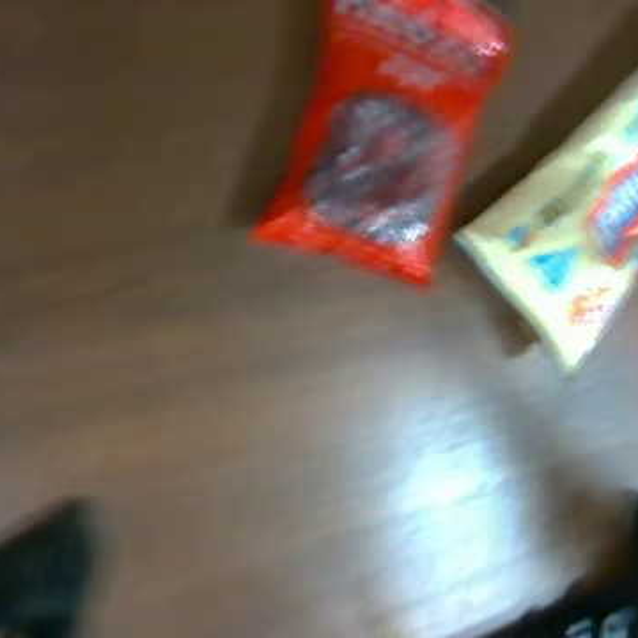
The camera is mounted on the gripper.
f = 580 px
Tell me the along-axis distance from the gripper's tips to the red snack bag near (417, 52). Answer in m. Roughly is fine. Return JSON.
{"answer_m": 0.26}
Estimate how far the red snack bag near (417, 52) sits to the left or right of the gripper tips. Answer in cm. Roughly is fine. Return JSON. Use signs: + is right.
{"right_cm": 3}
